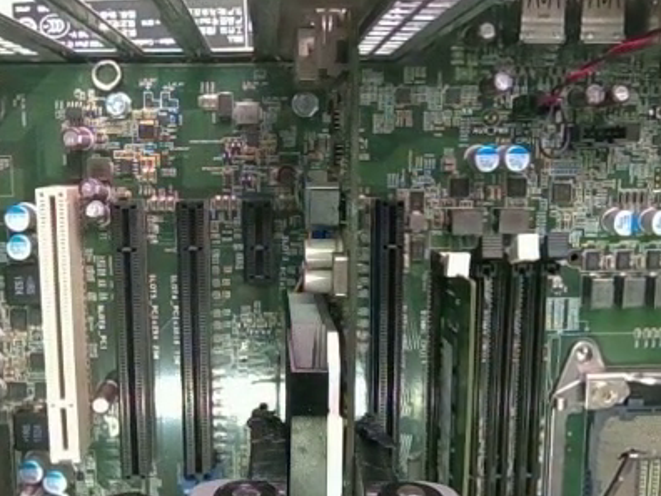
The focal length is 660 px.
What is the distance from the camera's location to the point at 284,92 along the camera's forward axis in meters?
0.20

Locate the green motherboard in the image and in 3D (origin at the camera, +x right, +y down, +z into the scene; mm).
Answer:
[239,363], at (-30, 38, 215)

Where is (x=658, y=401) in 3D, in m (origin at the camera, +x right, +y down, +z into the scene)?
(0.110, 0.052, 0.229)

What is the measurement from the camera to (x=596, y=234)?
8.68 inches

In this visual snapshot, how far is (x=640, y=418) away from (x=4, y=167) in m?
0.23

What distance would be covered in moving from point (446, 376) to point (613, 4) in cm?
12.4

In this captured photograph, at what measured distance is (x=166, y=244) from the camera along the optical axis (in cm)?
20.7

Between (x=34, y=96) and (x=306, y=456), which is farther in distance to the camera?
(x=34, y=96)

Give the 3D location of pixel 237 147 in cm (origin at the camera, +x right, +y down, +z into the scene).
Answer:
(-2.9, -3.2, 20.6)

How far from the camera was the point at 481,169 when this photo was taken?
0.21 m

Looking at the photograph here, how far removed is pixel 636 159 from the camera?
0.22 meters

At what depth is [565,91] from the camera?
0.687 feet

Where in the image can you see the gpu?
(312,495)

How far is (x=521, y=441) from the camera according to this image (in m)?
0.23

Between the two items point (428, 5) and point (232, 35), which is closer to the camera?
point (428, 5)

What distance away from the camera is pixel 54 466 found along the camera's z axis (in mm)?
210

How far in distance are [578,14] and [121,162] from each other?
0.14 m

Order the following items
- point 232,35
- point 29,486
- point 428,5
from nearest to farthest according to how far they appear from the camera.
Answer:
point 428,5
point 232,35
point 29,486

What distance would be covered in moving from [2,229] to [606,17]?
19.4 cm
